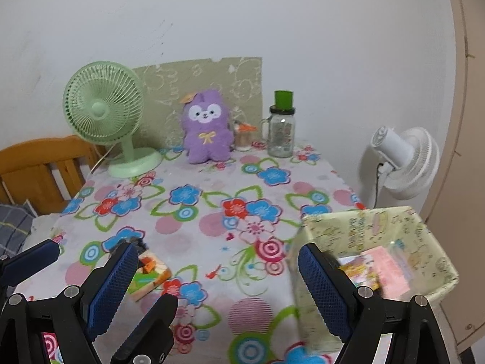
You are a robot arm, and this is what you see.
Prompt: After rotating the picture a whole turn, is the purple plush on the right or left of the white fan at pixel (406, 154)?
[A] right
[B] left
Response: B

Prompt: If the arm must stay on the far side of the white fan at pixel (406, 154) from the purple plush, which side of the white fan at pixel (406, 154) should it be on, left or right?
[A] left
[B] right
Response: B

